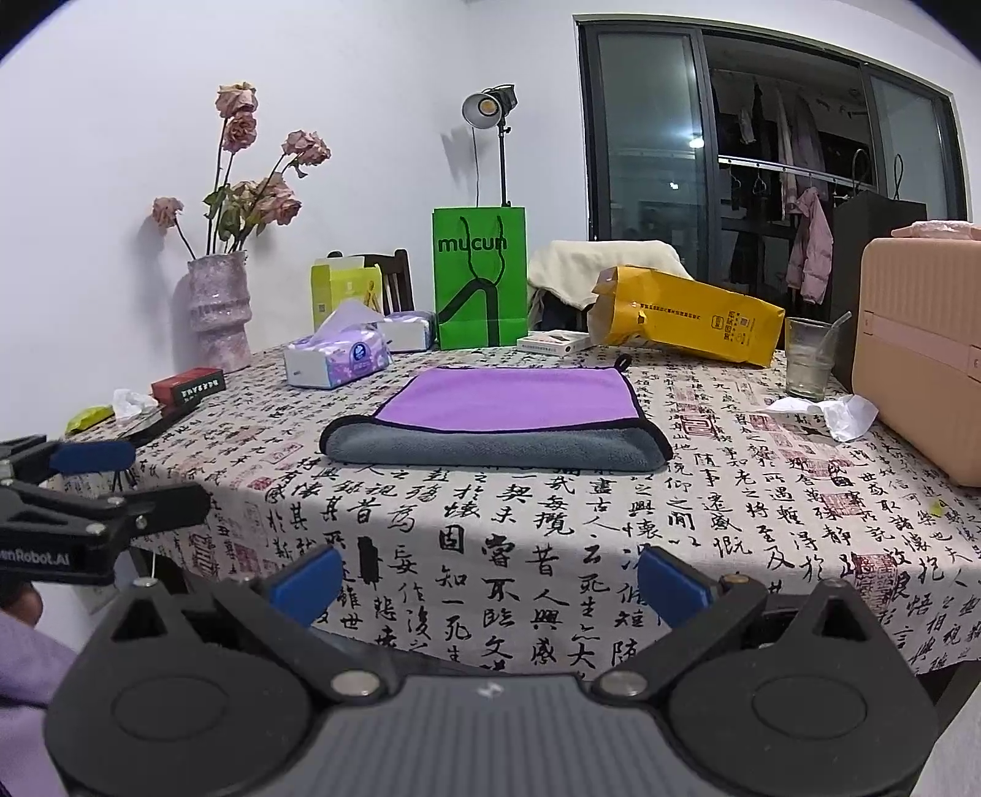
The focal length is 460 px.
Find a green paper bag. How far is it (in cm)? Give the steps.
Position in the image: (478, 244)
Edge pixels: (434, 279), (526, 275)
Apparent size = sqrt((526 - 434)^2 + (279 - 275)^2) = 92 px
True size: about 17.0 cm
Depth = focal length * true size / apparent size = 460 * 17.0 / 92 = 85.0 cm
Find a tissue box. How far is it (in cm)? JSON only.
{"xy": [352, 355], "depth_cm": 62.8}
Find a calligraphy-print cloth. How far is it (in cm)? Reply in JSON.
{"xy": [495, 568], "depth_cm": 28.1}
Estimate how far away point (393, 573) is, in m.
0.309
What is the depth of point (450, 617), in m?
0.307
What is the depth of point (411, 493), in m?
0.327
